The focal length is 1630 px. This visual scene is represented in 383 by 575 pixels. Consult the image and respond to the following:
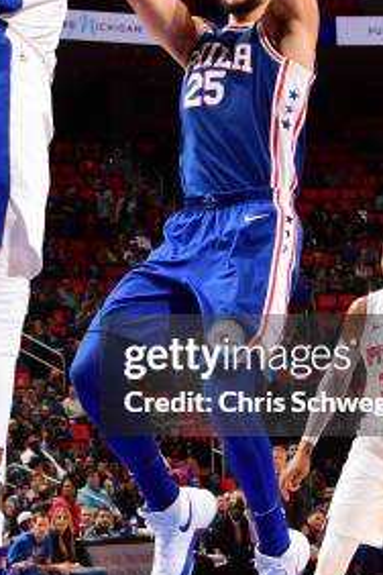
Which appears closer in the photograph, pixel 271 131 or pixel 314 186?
pixel 271 131

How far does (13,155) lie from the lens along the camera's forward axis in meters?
3.40

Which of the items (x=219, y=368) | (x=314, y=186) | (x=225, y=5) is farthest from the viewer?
(x=314, y=186)

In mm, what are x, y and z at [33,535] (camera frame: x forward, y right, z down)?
(13192, -1261, 1971)

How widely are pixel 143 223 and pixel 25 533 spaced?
11396 mm

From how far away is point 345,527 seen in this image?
8479mm

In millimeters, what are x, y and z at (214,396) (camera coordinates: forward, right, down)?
(4739, 68, 314)

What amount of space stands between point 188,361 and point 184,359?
0.09 feet

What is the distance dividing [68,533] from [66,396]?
4.77 metres

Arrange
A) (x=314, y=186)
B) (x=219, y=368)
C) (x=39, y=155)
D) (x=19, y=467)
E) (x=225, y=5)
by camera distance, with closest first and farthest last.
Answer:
(x=39, y=155) < (x=219, y=368) < (x=225, y=5) < (x=19, y=467) < (x=314, y=186)

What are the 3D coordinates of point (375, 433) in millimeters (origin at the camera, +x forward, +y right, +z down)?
(8648, 970, 764)

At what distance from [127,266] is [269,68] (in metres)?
17.8

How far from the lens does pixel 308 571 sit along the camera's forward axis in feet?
57.8

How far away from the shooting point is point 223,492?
1753cm

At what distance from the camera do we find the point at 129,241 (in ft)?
77.3

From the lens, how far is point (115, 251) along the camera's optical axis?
76.9 ft

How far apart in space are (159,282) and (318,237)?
19.7 m

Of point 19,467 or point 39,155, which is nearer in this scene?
point 39,155

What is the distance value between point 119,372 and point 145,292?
0.32 meters

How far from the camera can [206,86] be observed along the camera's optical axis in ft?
17.4

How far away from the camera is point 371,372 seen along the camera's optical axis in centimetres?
897

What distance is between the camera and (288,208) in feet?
17.1

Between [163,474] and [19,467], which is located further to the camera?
[19,467]
